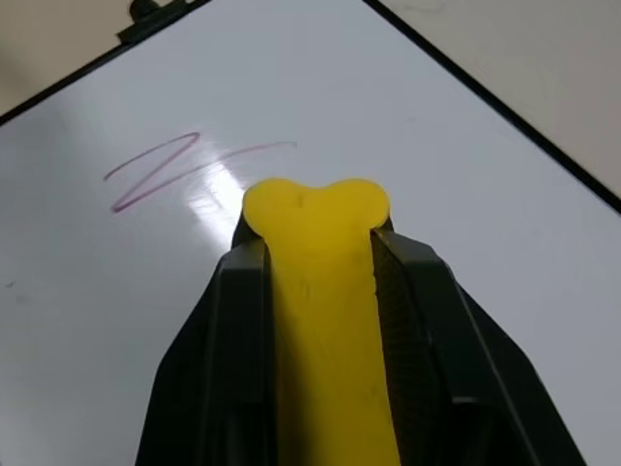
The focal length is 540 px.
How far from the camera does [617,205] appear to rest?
0.567 feet

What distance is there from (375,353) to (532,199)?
10.6cm

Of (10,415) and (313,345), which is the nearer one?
(313,345)

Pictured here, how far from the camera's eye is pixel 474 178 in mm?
178

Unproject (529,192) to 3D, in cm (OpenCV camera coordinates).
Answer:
(7.0, -1.3, 17.5)

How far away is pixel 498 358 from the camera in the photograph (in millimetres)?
68

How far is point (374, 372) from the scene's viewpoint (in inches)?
3.56

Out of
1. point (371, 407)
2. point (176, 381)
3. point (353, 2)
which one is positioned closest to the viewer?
point (176, 381)

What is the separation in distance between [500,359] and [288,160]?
0.419ft

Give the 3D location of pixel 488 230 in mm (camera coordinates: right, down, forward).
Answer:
(55, -1, 171)

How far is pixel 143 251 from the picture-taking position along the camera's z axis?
0.574ft

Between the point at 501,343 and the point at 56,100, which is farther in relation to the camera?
the point at 56,100

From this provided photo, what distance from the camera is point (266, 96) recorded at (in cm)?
19.6

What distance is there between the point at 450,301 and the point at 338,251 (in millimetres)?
31

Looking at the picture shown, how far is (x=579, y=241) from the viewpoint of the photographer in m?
0.168

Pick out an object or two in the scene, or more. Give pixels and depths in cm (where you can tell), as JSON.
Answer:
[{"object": "eraser", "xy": [319, 328], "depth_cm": 9.3}, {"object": "whiteboard", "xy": [87, 328]}]

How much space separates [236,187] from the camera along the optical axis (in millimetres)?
182

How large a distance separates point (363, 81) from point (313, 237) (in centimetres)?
11.1
